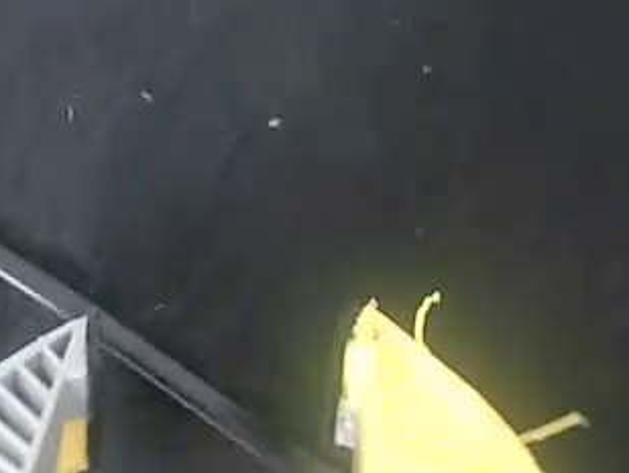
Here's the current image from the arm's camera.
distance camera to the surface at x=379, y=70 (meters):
0.140
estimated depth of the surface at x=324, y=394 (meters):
0.141
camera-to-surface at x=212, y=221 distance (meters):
0.136
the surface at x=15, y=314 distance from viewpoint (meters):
0.132
